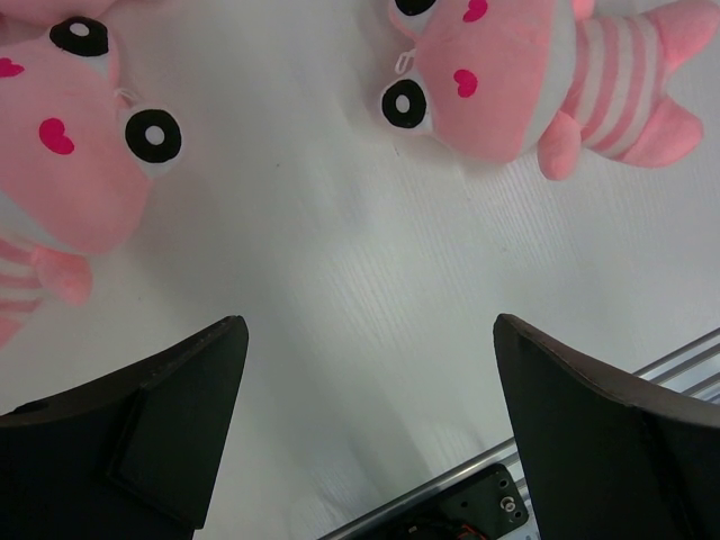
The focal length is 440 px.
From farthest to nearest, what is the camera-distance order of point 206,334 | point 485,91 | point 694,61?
1. point 694,61
2. point 485,91
3. point 206,334

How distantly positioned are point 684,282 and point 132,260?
0.46 metres

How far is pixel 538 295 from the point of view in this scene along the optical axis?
1.202 ft

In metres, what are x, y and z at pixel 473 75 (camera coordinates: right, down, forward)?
(0.060, -0.108, 0.243)

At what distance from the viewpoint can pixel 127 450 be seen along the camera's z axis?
7.8 centimetres

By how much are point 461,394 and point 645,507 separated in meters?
0.32

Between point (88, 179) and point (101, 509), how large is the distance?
0.20 meters

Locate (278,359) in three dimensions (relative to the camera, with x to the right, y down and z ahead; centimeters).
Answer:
(-6.8, 6.9, 34.4)

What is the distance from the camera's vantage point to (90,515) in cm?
7.1

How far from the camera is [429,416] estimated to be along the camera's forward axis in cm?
37.8

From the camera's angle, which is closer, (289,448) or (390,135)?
(390,135)

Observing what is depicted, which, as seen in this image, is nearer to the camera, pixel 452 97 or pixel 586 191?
pixel 452 97

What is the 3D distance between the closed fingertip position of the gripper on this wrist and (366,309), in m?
0.20

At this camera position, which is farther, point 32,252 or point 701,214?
point 701,214

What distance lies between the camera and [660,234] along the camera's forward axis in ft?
1.22

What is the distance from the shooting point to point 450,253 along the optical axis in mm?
346

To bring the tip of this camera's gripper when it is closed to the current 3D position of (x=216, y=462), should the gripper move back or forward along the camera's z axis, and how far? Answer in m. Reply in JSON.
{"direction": "back", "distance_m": 0.026}

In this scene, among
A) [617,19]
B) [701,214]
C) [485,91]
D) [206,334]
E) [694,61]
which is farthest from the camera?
[701,214]

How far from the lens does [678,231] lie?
373 mm

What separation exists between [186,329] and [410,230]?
0.18 metres

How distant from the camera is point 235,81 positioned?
0.958 ft

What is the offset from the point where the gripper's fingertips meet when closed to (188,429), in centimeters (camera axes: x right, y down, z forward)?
(-4.3, 1.8, -4.7)

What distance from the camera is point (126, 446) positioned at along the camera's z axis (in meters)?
0.08

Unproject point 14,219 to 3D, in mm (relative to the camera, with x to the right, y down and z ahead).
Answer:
(-178, -26, 219)

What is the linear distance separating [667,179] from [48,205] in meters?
0.43

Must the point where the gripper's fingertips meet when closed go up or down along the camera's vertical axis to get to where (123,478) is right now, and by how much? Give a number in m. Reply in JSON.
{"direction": "down", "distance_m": 0.018}

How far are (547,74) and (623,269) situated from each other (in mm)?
209
